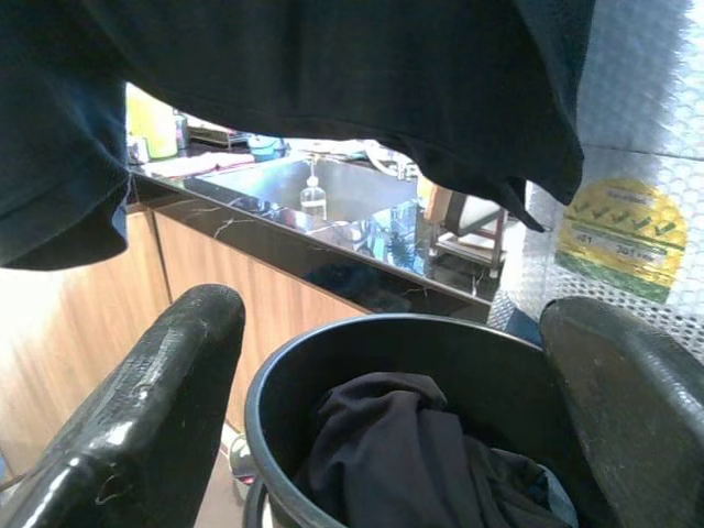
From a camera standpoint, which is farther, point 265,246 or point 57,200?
point 265,246

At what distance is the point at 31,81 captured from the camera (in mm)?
273

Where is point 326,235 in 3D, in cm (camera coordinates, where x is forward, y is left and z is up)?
(79.3, 5.3, 5.2)

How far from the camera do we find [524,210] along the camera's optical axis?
0.278m

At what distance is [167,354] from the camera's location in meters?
0.068

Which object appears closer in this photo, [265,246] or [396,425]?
[396,425]

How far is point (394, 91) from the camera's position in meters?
0.250

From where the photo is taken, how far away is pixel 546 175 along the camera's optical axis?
24.0cm

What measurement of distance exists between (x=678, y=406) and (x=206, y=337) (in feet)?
0.239

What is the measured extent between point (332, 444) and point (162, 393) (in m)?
0.315

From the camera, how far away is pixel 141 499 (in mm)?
59

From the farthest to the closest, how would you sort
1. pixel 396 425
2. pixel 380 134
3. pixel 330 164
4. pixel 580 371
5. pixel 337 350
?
pixel 330 164, pixel 337 350, pixel 396 425, pixel 380 134, pixel 580 371

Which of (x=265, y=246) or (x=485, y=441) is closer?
(x=485, y=441)

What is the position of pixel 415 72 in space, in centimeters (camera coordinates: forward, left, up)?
(23.7, -3.2, 10.5)

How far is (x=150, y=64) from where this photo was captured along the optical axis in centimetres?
28.2

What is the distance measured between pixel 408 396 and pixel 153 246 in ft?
3.526

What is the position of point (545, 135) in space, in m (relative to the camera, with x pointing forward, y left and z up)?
(0.221, -0.096, 0.066)

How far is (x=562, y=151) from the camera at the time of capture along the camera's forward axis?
22.1cm

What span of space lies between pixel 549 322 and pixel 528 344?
35.9 centimetres

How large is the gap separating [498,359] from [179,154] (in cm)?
117.8

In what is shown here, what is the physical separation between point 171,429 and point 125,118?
36.8cm

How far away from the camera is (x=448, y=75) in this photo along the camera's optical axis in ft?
0.755

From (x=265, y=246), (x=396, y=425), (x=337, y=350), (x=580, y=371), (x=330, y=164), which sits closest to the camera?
(x=580, y=371)
